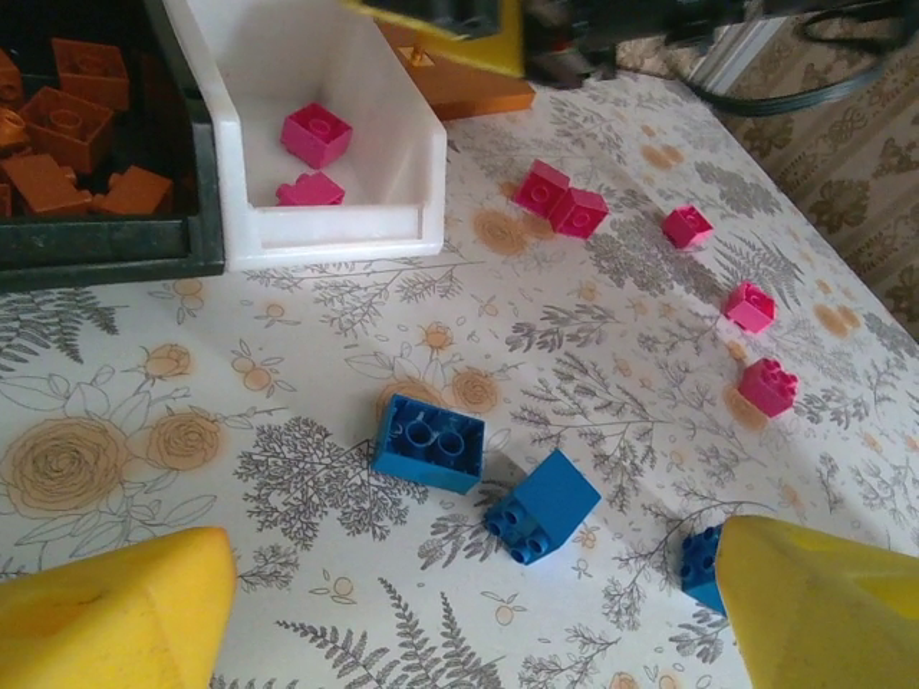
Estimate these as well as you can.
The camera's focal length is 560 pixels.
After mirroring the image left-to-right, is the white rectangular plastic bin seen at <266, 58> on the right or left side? right
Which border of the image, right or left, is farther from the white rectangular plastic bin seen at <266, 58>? right
